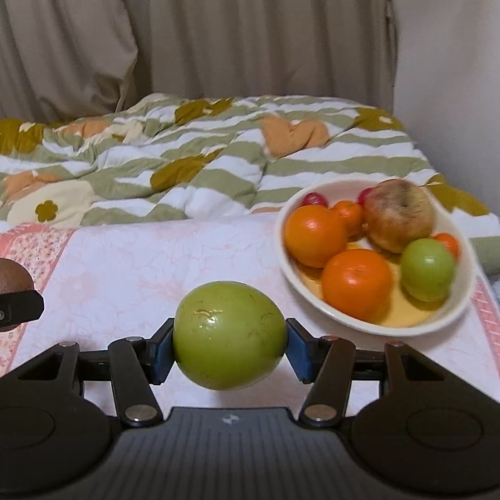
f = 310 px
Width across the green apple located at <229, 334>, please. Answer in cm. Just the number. 4.6
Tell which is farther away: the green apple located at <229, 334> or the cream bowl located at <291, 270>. cream bowl
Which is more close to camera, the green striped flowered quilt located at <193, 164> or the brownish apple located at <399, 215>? brownish apple
